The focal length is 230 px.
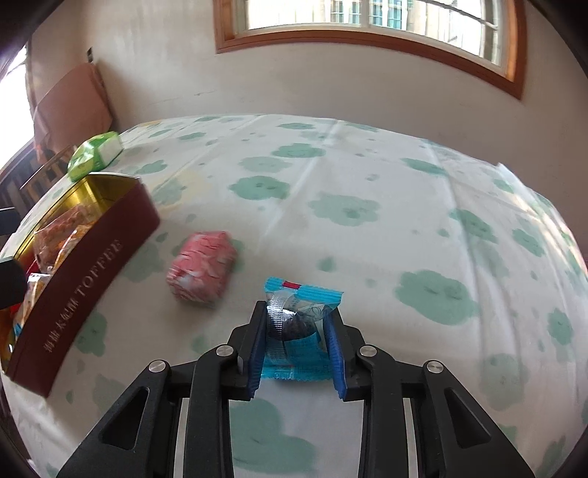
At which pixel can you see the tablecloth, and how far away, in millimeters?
[367,257], 166 millimeters

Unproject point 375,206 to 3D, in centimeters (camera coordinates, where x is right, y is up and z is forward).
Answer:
(7.8, 4.2, 20.8)

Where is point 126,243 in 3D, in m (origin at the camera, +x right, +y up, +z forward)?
(-0.151, 0.005, 0.162)

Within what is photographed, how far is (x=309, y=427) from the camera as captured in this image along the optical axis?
92 millimetres

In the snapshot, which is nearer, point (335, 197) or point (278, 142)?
point (335, 197)

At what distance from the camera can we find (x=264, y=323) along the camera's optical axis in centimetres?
10.0

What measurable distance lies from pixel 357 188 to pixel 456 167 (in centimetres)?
21.8

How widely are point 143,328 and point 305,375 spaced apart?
11.6 cm

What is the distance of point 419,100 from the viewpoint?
724 millimetres

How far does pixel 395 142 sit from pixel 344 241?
10.45 inches

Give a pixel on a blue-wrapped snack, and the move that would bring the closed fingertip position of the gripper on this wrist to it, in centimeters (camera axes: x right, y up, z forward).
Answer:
(299, 313), offset (0.1, 0.6, -2.4)

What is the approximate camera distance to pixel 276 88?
0.93 metres

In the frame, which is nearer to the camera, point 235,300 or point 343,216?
point 235,300

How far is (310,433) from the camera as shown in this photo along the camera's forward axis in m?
0.09

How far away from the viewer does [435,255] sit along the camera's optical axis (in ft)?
0.54

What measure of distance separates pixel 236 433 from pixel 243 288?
0.10m

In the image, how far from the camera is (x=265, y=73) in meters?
0.89

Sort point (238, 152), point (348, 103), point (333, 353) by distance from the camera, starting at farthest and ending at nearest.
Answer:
point (348, 103) → point (238, 152) → point (333, 353)

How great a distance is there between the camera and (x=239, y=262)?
0.17 metres
